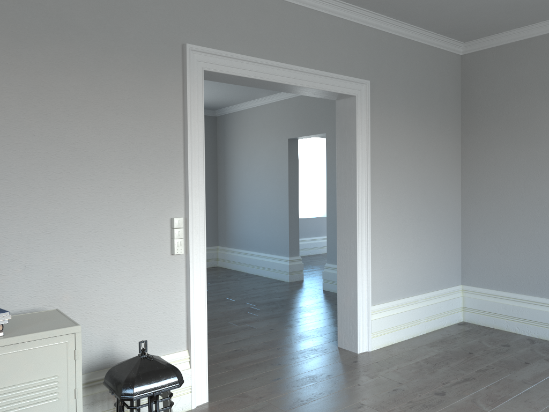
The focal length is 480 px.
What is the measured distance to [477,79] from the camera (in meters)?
4.61

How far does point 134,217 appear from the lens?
8.81 ft

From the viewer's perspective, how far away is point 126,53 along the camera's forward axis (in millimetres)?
2648

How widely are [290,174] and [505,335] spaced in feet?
11.8

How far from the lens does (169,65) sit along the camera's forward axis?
9.20 feet

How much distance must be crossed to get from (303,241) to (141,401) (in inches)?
298

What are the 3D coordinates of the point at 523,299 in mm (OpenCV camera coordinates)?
(2244, 866, 4285)

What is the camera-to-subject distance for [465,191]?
4.73 meters

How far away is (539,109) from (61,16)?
383cm

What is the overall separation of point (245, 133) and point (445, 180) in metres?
3.89

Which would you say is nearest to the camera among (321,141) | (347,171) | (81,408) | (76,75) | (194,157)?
(81,408)

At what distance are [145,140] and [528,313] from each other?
143 inches

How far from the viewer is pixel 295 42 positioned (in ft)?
11.2

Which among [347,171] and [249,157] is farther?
[249,157]

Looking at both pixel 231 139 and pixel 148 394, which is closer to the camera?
pixel 148 394

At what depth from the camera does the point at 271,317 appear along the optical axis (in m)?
4.95

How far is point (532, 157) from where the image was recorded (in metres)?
4.22

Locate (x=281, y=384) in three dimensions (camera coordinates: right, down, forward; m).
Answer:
(0.05, 1.24, 3.23)

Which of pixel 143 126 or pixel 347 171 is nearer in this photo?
pixel 143 126

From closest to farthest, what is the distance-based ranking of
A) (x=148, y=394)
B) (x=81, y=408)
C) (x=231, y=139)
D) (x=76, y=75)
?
(x=81, y=408) → (x=148, y=394) → (x=76, y=75) → (x=231, y=139)

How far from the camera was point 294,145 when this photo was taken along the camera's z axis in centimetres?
696

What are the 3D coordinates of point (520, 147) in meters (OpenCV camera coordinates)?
(2.23, -0.50, 4.30)

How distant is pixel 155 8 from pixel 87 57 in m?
0.52
